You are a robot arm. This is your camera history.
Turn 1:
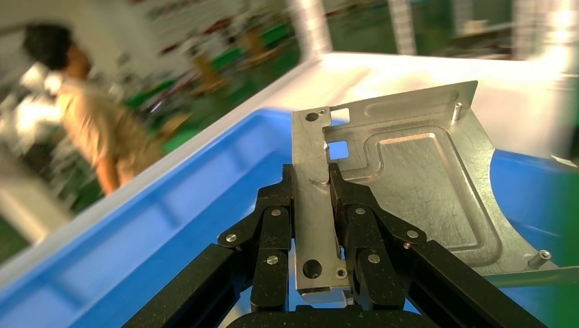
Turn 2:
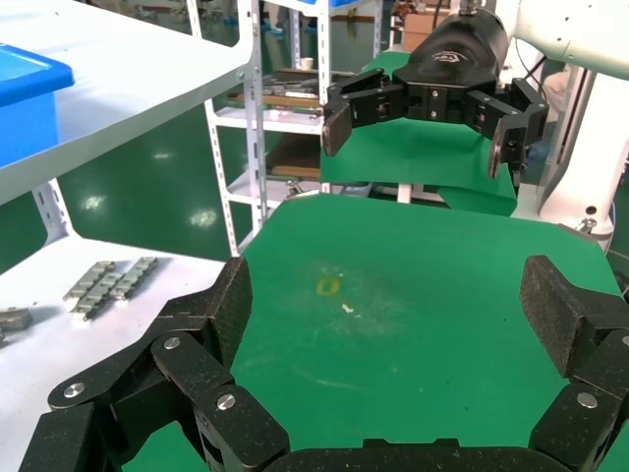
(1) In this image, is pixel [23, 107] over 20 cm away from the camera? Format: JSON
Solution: {"estimate": true}
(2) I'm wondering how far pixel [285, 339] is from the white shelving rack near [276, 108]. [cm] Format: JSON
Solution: {"estimate_cm": 108.2}
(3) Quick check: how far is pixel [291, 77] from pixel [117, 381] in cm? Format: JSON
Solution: {"estimate_cm": 155.7}
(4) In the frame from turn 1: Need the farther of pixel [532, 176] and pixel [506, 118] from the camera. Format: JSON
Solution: {"estimate": "pixel [506, 118]"}
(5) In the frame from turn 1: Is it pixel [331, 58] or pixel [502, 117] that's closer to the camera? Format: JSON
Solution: {"estimate": "pixel [502, 117]"}
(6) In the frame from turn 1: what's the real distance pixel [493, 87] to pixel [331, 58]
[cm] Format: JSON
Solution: {"estimate_cm": 31.4}
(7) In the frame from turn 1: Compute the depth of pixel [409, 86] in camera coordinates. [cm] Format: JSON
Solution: {"estimate_cm": 49.9}
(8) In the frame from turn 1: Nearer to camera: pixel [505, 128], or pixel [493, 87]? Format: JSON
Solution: {"estimate": "pixel [505, 128]"}
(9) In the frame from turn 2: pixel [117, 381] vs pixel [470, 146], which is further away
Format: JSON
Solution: {"estimate": "pixel [470, 146]"}
